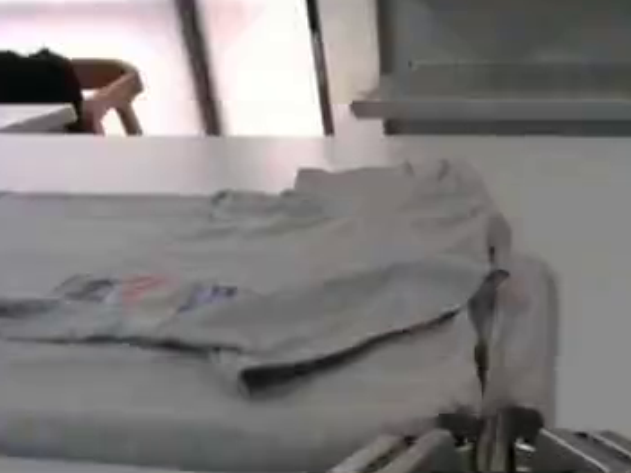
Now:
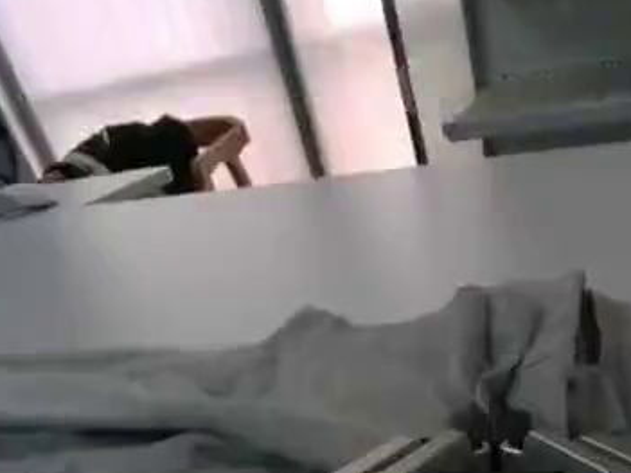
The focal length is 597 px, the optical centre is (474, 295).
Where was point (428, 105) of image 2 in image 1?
[336, 81]
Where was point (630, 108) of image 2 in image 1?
[518, 109]
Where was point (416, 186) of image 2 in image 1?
[335, 151]
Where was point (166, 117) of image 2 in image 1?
[46, 52]
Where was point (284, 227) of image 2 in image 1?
[218, 173]
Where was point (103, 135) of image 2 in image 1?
out of view
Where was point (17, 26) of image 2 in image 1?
out of view
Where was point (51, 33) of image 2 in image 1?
out of view
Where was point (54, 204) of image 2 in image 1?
out of view
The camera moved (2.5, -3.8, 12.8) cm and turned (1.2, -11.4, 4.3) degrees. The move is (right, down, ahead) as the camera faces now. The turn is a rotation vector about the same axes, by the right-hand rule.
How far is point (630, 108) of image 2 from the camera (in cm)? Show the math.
Match in image 1: (518, 109)
Lens distortion: small
Without the rotation = (518, 109) rotated by (-1.2, 11.4, -4.3) degrees = (626, 109)
Disparity in x = 626 - 630 = -4 px, too small to triangulate
Depth ~ 106.0 cm
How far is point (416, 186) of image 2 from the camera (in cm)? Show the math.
Match in image 1: (335, 151)
Lens distortion: small
Without the rotation = (335, 151) rotated by (-1.2, 11.4, -4.3) degrees = (447, 174)
Disparity in x = 447 - 416 = 31 px
Pixels from centre = 447 - 474 = -27 px
Depth = (focal length * move right - pixels from centre * move ahead) / disparity = (597 * 2.5 - (-27) * 12.8) / 31 = (1492.5 - (-345.6)) / 31 = 1838.1 / 31 = 59.3 cm
